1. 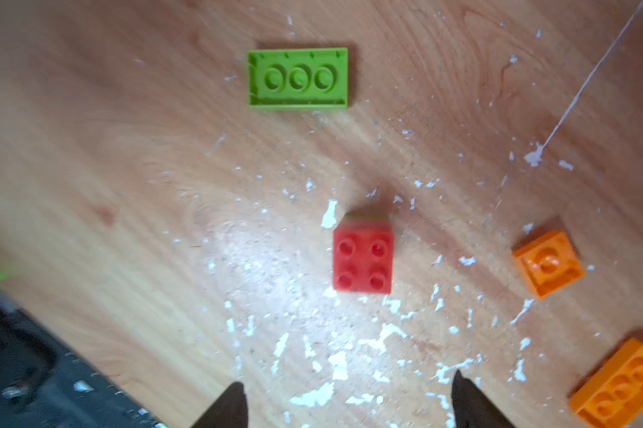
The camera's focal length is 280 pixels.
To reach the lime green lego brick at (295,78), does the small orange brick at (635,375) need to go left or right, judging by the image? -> left
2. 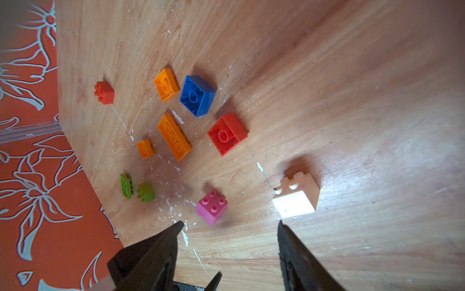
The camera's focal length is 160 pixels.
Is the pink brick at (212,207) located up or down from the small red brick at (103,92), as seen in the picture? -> down
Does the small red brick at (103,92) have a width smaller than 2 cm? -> no
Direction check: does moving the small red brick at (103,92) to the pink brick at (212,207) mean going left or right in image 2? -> right
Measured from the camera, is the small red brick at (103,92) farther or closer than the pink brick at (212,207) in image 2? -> farther
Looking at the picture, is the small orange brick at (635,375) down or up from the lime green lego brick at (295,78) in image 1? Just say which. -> down
